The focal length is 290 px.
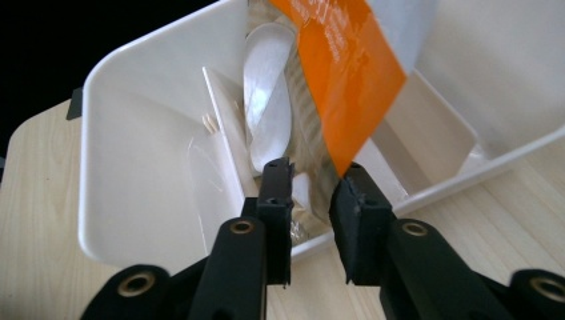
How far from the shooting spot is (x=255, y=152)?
166 mm

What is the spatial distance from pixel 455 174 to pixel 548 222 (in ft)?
0.168

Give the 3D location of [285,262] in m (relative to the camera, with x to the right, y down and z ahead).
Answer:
(0.001, 0.028, 0.078)

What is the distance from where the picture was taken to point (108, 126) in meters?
0.172

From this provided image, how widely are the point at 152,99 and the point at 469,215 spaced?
0.724ft

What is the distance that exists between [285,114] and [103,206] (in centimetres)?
9.7

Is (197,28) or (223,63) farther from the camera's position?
(223,63)

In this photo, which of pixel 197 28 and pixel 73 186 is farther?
pixel 73 186

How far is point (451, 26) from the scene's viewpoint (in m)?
0.176

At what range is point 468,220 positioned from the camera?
16.9 cm

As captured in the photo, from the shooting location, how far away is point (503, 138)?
0.607 feet

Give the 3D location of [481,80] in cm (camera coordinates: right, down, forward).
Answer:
(12.1, -4.8, 17.4)

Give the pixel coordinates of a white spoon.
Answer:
(267, 100)

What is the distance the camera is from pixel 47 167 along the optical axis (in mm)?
284

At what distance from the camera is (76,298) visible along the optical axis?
0.690 ft

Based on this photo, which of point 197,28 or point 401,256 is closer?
point 401,256

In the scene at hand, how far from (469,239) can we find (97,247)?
19.0 cm

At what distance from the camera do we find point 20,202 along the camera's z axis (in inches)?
10.63
